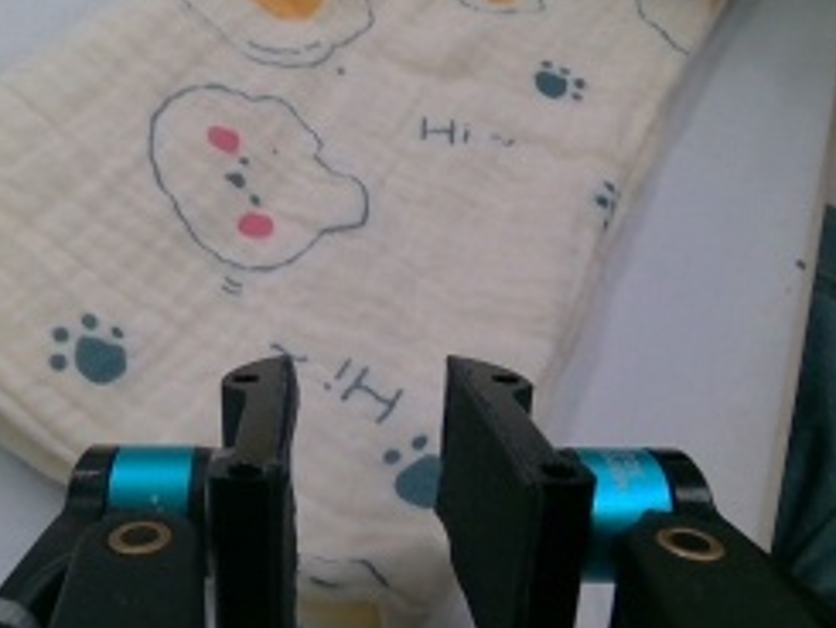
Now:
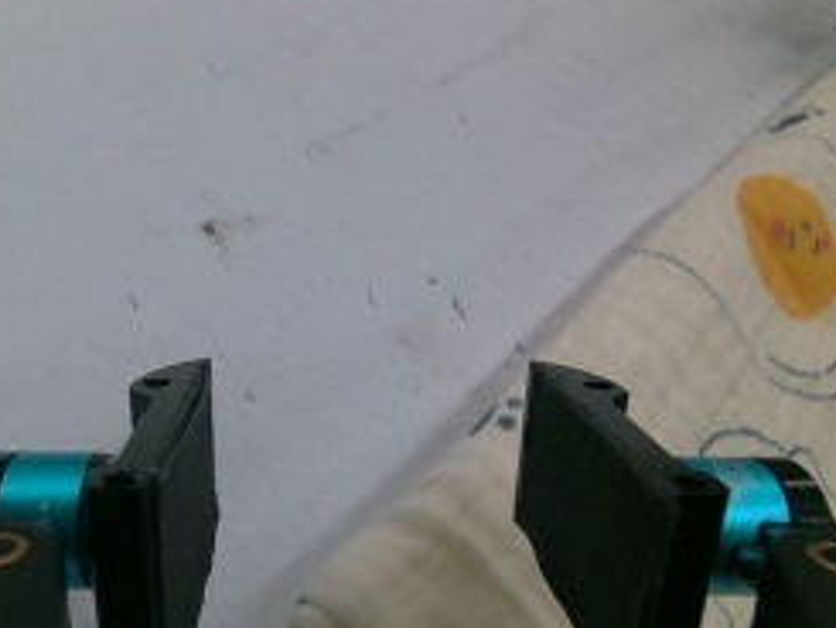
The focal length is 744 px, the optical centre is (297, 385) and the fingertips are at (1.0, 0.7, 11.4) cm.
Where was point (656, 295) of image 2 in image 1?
[126, 3]
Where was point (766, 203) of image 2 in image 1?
out of view
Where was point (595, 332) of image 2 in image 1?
[66, 32]
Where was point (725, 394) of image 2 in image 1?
[189, 63]
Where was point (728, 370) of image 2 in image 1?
[193, 46]
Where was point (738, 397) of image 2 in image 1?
[205, 65]
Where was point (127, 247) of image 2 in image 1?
out of view
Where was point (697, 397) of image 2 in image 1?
[158, 65]
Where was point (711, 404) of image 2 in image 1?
[173, 70]
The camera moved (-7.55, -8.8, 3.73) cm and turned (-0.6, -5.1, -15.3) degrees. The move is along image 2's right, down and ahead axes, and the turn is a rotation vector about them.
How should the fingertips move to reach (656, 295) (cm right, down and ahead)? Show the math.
In image 1: (126, 3)
Lens distortion: small
Without the rotation = (126, 3) rotated by (0.6, 5.1, 15.3) degrees = (300, -26)
Shift in x = 300 − 656 = -356 px
Pixels from centre = 300 − 297 = 3 px
Depth = (focal length × move right − pixels from centre × move ahead) / shift = (744 × (-7.55) − 3 × 3.73) / (-356) = (-5617.2 − 11.19) / (-356) = -5628.39 / (-356) = 15.8 cm
Right of the camera = (x − centre x) × depth / focal length = (656 − 297) × 15.8 / 744 = 7.6 cm
Down from the camera = (y − centre y) × depth / focal length = (295 − 385) × 15.8 / 744 = -1.9 cm
From the fingertips = (right, down, depth) − fingertips = (7.6, -1.9, 15.8) − (1.0, 0.7, 11.4) = (6.6, -2.6, 4.4) cm
Would closing now pinch that exact spot? no
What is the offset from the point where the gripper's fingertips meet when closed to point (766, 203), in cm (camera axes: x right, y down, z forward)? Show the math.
In image 1: out of view, so can't triangulate
Depth by eye ≈ 17.8 cm
Right of the camera = (x − centre x) × depth / focal length = (766 − 297) × 17.8 / 744 = 11.2 cm
Down from the camera = (y − centre y) × depth / focal length = (203 − 385) × 17.8 / 744 = -4.4 cm
From the fingertips = (right, down, depth) − fingertips = (11.2, -4.4, 17.8) − (1.0, 0.7, 11.4) = (10.2, -5.1, 6.4) cm
Would closing now pinch that exact spot? no
